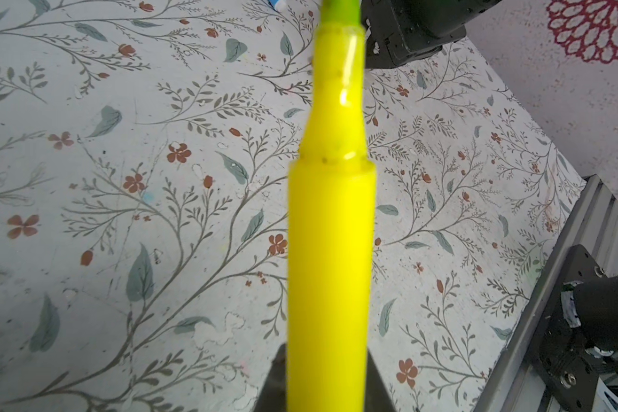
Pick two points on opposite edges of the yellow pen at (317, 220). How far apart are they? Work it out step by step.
Physical span ≈ 1.5 cm
Endpoints: (288, 220), (373, 221)
Apparent span = √((373 - 288)² + (221 - 220)²) = 85 px
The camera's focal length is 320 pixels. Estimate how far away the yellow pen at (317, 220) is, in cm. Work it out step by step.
Distance from the camera = focal length · physical span / apparent span = 320 · 1.5 / 85 = 5.6 cm
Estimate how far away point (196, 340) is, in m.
0.188
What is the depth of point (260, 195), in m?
0.248
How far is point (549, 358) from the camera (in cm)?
29.4
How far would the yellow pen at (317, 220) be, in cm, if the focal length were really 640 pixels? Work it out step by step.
Distance from the camera = focal length · physical span / apparent span = 640 · 1.5 / 85 = 11.3 cm
